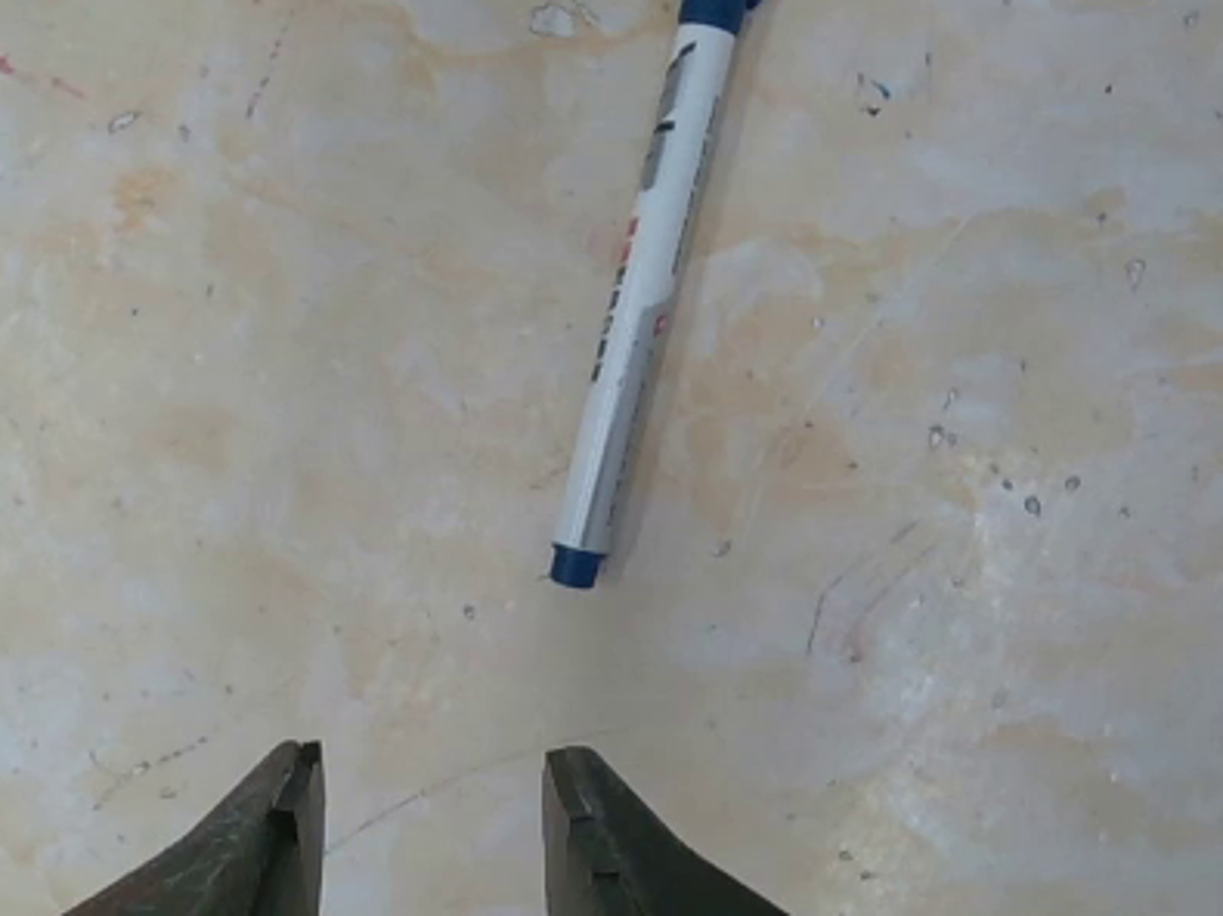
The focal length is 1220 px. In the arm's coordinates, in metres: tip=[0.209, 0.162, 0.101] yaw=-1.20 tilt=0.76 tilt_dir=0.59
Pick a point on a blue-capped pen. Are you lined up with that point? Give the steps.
Blue-capped pen: at (670, 205)
Spot straight below the gripper: (539, 627)
Error right in the picture ≈ 0.023 m
Error up in the picture ≈ 0.077 m
Picture right, in the arm's axes = (cos(yaw), sin(yaw)) = (cos(-1.20), sin(-1.20)) = (0.362, -0.932)
Picture up, in the arm's axes = (-sin(yaw), cos(yaw)) = (0.932, 0.362)
Move = error right × picture right + error up × picture up = 0.023 × (0.362, -0.932) + 0.077 × (0.932, 0.362) = (0.080, 0.006) m
Goal = tip + move = (0.209, 0.162) + (0.080, 0.006) = (0.289, 0.168) m
Length of the move = √(0.080² + 0.006²) = 0.080 m
Lined up (within 0.02 m)? 0.080 ≥ 0.02, so no
